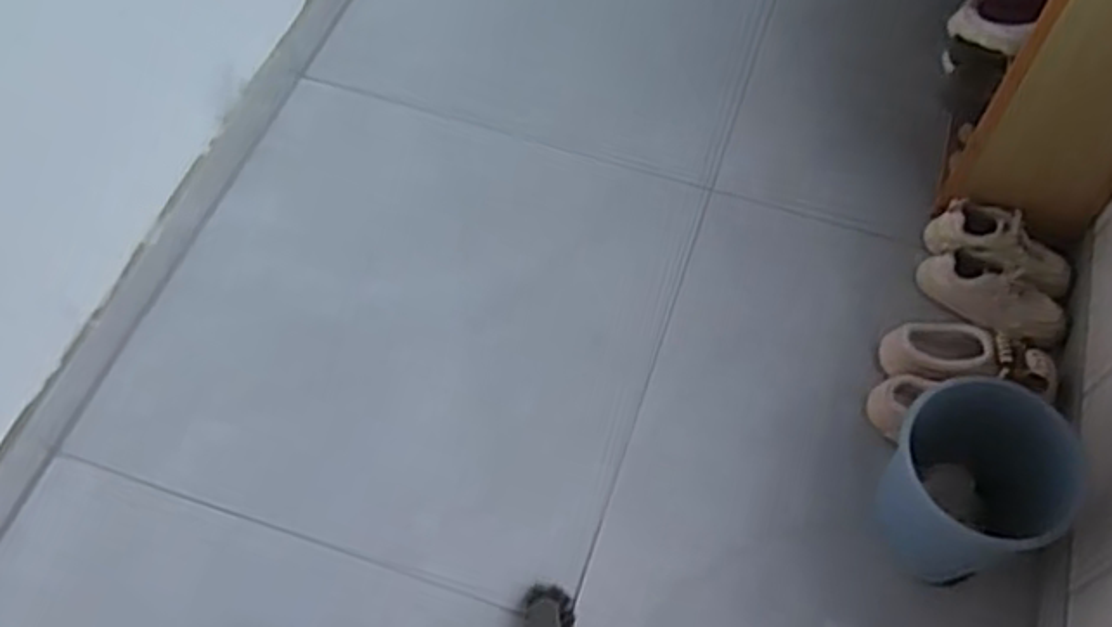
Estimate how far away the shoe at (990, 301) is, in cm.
164.5
